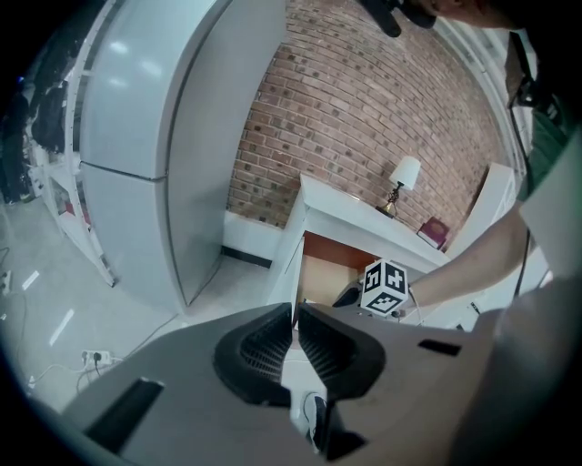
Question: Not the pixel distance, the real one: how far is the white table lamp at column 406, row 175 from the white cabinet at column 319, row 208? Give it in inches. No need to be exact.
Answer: ~29 in

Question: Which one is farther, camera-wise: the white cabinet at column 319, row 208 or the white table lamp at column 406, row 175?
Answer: the white table lamp

